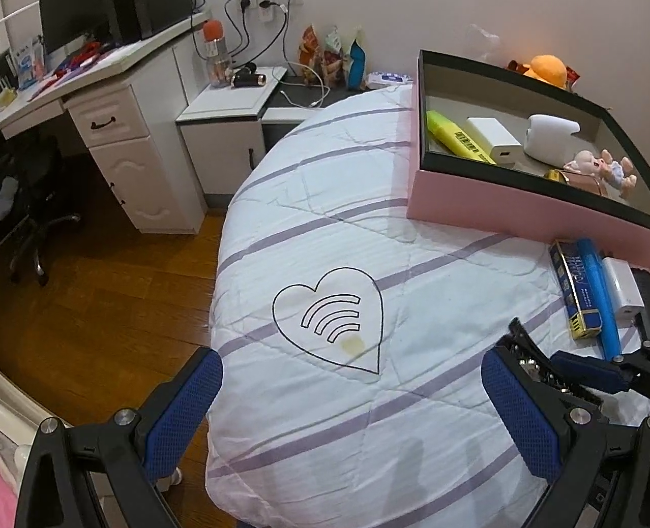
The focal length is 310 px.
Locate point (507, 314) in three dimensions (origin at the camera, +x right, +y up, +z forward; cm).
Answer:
(11.7, -3.3, 17.6)

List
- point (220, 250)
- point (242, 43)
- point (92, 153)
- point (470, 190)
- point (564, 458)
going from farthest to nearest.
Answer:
point (242, 43), point (92, 153), point (220, 250), point (470, 190), point (564, 458)

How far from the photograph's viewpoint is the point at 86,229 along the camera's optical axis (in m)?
1.230

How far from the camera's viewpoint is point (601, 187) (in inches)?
7.08

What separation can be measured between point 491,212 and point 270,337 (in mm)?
172

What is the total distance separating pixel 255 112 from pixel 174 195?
0.403 m

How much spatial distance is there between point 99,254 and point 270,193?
1.332 meters

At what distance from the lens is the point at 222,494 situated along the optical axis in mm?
140

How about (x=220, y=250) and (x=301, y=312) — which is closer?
(x=301, y=312)

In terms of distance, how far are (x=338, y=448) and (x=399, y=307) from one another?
0.291 ft

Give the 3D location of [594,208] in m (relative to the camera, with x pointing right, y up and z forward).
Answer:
(0.200, 0.042, 0.167)

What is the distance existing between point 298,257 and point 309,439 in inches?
4.42

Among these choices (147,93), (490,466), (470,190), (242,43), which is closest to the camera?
(490,466)

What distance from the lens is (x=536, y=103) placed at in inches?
11.99

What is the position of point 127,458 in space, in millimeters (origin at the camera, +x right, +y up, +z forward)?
(-47, -45, 52)

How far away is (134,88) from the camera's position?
643 millimetres

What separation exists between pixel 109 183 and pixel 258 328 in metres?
1.115

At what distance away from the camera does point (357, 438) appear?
14.1 centimetres

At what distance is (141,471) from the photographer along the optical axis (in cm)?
4.9

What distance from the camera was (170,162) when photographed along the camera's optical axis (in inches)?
36.10

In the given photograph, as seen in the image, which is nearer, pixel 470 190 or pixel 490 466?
pixel 490 466

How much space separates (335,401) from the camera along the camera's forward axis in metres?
0.153

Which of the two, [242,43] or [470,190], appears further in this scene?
[242,43]
